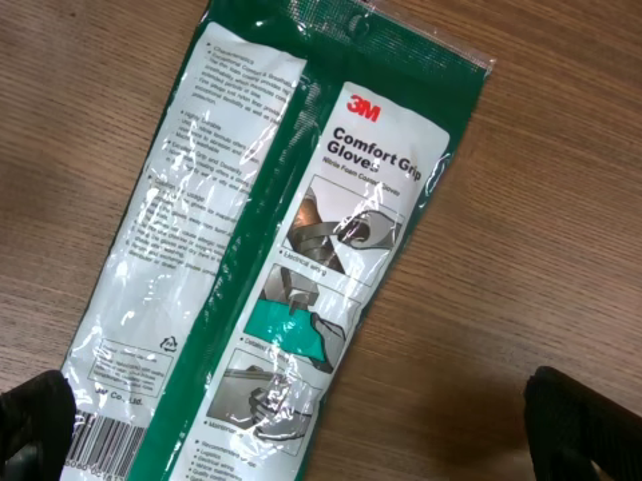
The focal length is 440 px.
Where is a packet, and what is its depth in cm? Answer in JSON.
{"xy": [321, 102], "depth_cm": 20.7}
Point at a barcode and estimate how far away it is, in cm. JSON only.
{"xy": [107, 440], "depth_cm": 21.4}
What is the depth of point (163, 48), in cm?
21.2
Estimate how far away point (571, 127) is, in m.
0.234
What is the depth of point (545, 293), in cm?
24.1
